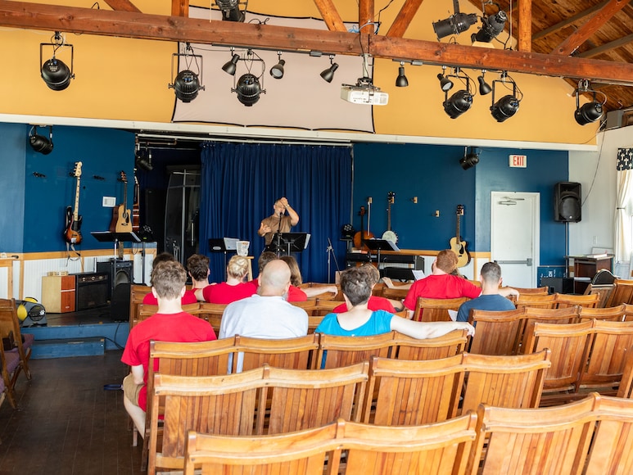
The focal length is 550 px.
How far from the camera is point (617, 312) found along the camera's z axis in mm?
3671

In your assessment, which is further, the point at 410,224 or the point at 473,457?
the point at 410,224

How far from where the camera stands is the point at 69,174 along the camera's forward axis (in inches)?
348

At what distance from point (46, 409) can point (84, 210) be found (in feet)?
17.5

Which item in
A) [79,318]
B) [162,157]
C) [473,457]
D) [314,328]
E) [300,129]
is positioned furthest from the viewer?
[162,157]

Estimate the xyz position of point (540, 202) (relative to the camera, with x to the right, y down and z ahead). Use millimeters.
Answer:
(4253, -660, 10069)

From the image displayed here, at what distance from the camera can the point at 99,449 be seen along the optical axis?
11.4 feet

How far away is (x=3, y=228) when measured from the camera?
8.26 metres

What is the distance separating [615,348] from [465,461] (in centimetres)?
207

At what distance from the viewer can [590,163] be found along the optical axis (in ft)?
32.6

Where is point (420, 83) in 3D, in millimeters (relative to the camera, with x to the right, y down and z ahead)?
(1822, -2698, 9448)

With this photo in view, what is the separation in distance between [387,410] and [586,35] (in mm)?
6048

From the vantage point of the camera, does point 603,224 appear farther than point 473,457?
Yes

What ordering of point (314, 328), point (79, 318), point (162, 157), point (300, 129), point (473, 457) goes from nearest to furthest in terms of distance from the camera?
point (473, 457) < point (314, 328) < point (79, 318) < point (300, 129) < point (162, 157)

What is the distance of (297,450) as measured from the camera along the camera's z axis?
1.51 m

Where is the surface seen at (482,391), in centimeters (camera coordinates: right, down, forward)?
(75, 70, 242)

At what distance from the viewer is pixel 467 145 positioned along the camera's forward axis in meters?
9.52

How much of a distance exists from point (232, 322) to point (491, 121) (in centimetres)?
797

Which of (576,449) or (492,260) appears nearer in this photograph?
(576,449)

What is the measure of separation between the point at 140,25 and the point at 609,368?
517cm

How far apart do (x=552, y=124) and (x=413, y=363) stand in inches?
355

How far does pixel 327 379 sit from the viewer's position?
210 centimetres

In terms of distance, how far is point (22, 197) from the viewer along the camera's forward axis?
833 cm
